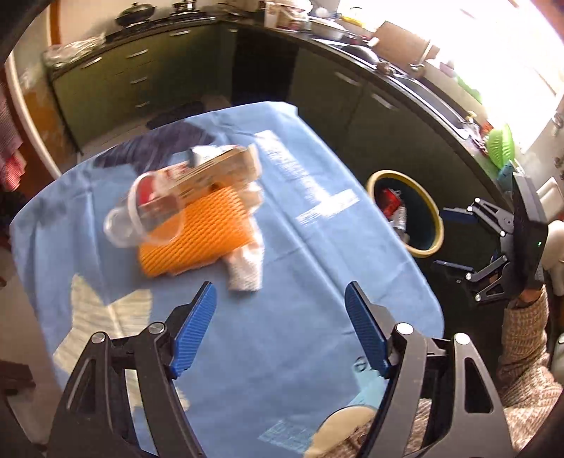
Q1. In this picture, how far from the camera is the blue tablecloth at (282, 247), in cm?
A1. 28.0 centimeters

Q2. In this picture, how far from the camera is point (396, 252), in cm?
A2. 31.1 centimeters

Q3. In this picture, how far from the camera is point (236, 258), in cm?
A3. 25.1 centimeters

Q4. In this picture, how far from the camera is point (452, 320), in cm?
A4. 77.9 centimeters

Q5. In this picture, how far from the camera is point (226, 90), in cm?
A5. 143.9 centimeters

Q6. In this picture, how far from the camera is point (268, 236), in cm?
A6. 28.3 centimeters

